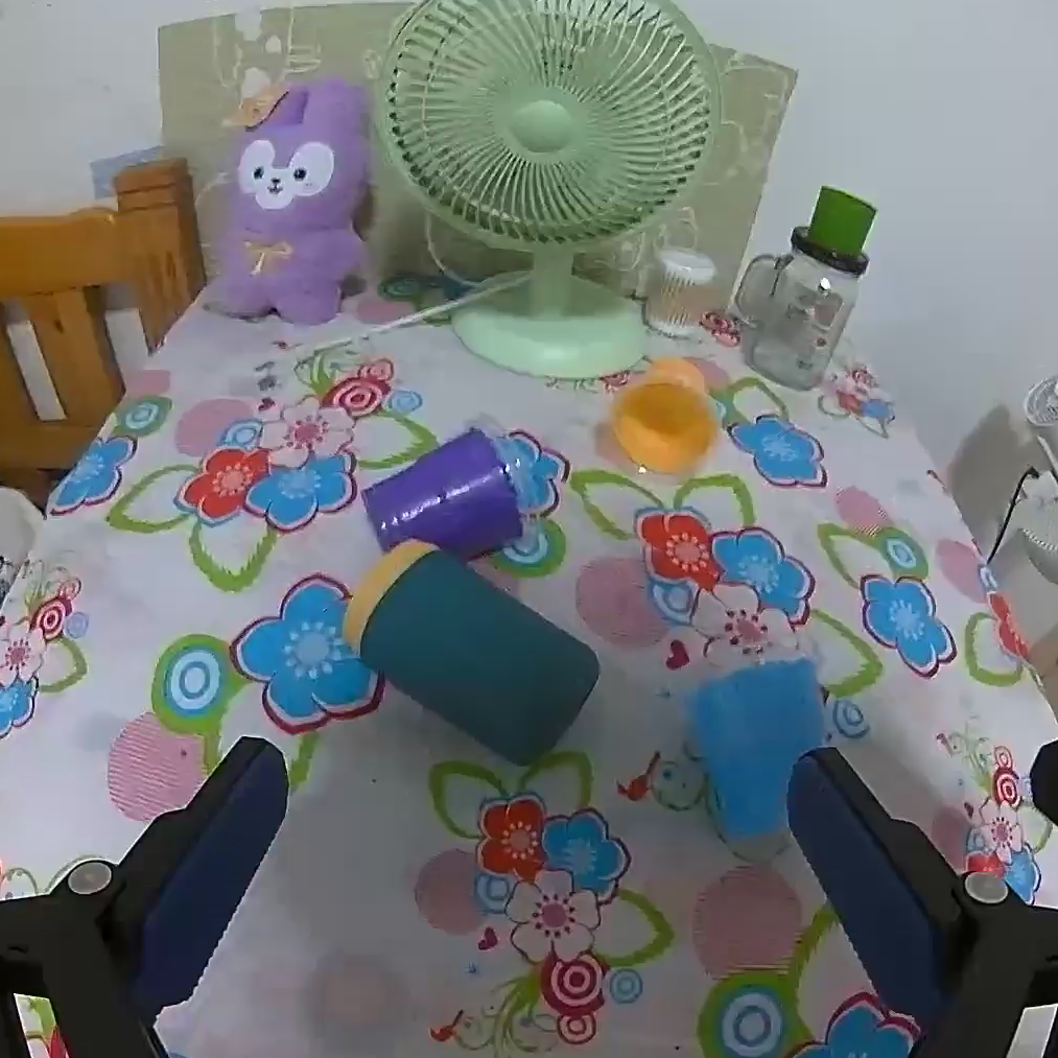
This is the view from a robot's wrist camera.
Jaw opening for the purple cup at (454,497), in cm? 7.6
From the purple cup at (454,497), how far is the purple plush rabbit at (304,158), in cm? 36.0
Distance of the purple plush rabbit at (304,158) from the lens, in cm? 43.8
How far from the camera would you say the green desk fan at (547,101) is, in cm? 30.5
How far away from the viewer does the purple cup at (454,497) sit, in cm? 32.8
